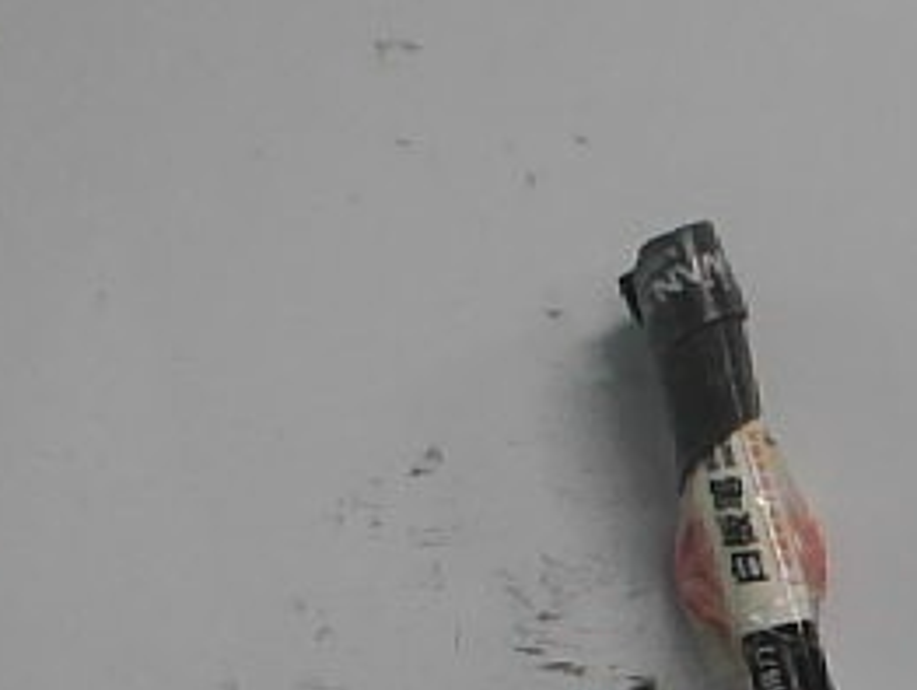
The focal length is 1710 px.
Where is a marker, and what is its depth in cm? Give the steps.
Position in the image: (747, 544)
Endpoints: (675, 578), (823, 550)
Span in the image = sqrt((823 - 675)**2 + (578 - 550)**2) = 151 px
True span ~ 2.9 cm
Depth = focal length * true span / span in the image = 1710 * 2.9 / 151 = 32.8 cm
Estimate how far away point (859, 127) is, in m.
0.365
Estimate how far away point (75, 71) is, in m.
0.367
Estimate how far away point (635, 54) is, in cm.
36.8
